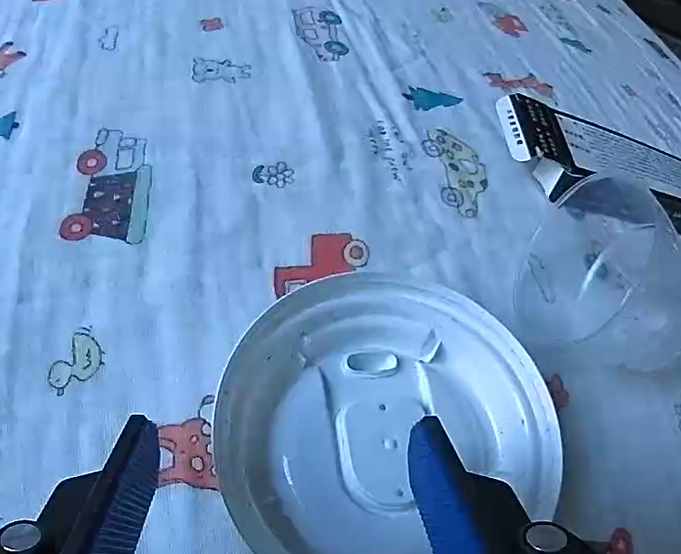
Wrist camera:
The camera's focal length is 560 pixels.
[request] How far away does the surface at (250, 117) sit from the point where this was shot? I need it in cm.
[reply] Approximately 21.9 cm.
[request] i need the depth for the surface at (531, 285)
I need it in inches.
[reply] Approximately 8.0 in.
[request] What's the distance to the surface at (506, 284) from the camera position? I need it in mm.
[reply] The surface at (506, 284) sits about 201 mm away.
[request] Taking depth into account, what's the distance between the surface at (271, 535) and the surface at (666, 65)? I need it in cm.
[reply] My estimate is 50.2 cm.
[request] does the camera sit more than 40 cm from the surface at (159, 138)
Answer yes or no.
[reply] No
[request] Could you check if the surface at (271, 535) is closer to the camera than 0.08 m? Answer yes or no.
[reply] No
